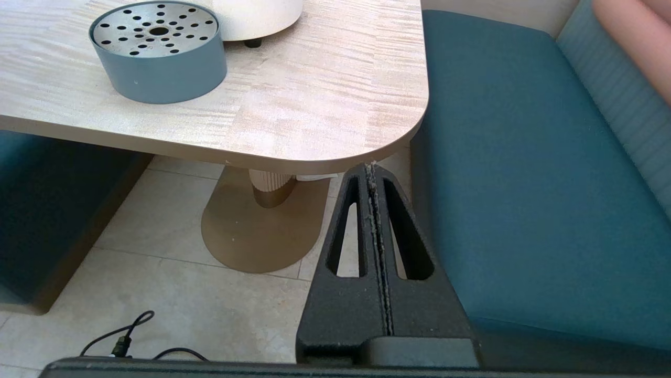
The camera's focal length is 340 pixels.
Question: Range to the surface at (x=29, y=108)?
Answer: 32.2 centimetres.

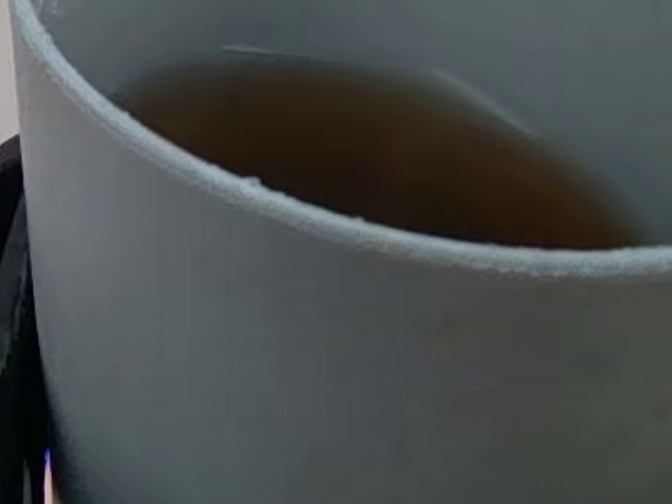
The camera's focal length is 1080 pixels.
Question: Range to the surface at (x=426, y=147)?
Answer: 12.8 centimetres.

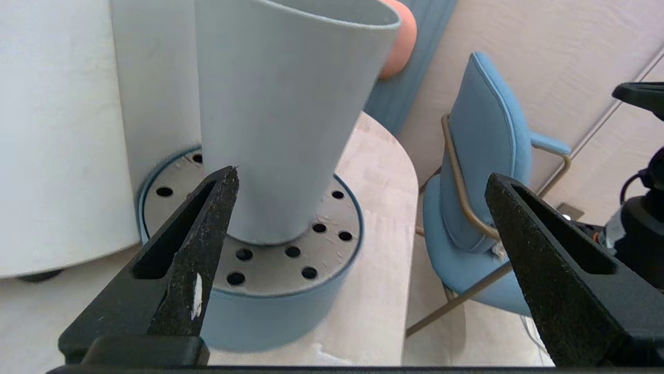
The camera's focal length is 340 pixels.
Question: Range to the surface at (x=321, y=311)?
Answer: 19.9 centimetres.

